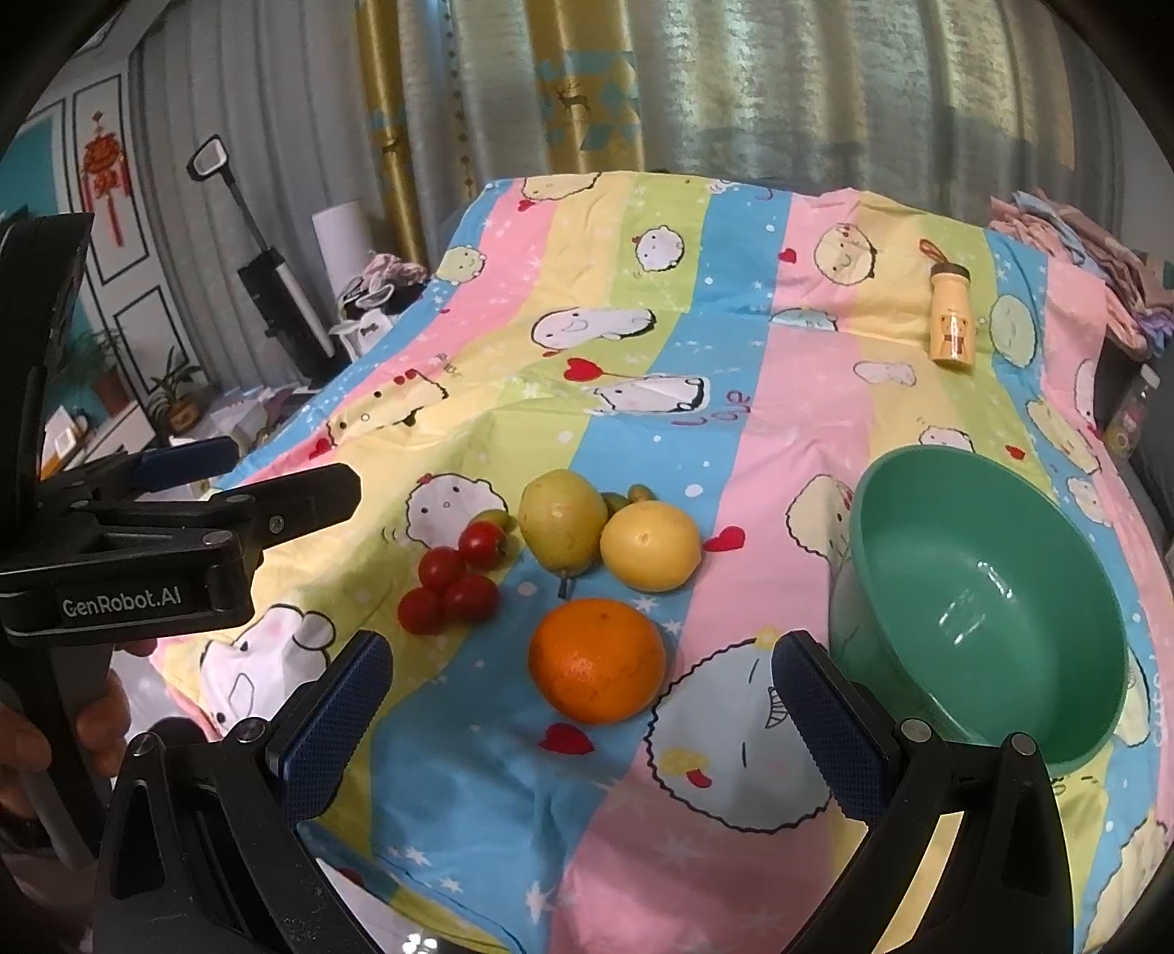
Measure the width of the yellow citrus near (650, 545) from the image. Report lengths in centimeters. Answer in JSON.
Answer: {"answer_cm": 5.6}
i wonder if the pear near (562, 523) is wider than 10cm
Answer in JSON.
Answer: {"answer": false}
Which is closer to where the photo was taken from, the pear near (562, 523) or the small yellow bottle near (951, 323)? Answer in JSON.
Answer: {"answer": "pear"}
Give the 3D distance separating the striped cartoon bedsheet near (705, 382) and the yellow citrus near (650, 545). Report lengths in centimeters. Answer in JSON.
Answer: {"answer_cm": 23.7}
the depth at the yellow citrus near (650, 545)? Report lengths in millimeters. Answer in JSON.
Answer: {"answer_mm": 246}
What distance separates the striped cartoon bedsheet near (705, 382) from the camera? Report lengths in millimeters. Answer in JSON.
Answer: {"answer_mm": 418}
